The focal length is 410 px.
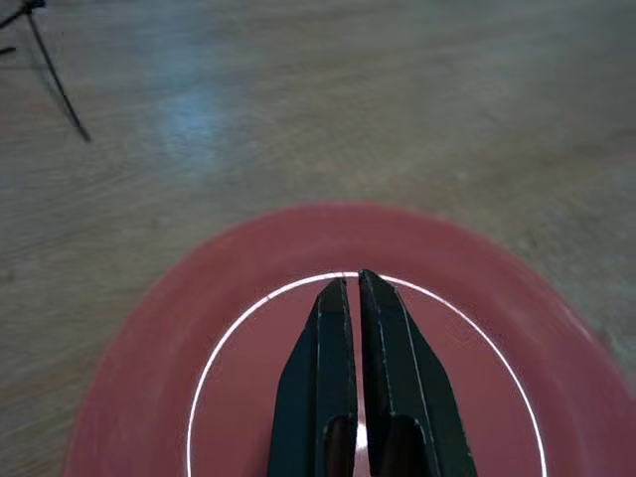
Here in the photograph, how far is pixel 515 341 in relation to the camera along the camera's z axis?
179 millimetres

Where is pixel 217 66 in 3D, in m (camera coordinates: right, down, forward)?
(-0.084, -0.138, 0.324)

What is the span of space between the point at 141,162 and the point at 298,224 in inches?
4.52

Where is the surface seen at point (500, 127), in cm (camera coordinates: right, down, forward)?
(12.9, -8.0, 29.5)

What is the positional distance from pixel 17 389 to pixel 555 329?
225 millimetres

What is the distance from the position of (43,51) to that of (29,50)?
0.53 inches

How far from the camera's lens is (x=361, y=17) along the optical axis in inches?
15.73

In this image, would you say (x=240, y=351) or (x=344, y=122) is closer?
(x=240, y=351)

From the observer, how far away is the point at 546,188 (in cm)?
25.6

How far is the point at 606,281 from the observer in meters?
0.21

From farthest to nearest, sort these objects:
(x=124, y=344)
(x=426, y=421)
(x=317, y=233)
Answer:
(x=317, y=233) → (x=124, y=344) → (x=426, y=421)

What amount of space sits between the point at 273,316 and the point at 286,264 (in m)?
0.03

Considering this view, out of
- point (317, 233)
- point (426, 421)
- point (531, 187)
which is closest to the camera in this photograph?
point (426, 421)

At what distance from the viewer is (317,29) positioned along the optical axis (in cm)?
37.6

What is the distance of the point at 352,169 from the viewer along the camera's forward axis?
256mm

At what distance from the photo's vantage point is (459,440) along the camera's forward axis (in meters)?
0.06

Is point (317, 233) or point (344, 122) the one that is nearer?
point (317, 233)

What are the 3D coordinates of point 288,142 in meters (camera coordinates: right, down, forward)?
(-0.022, -0.063, 0.269)

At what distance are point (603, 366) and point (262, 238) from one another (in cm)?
16.0

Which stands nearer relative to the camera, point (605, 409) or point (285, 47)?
point (605, 409)

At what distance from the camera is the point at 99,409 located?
5.74 inches

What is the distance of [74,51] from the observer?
0.32 m

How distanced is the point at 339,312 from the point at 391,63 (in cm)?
31.3
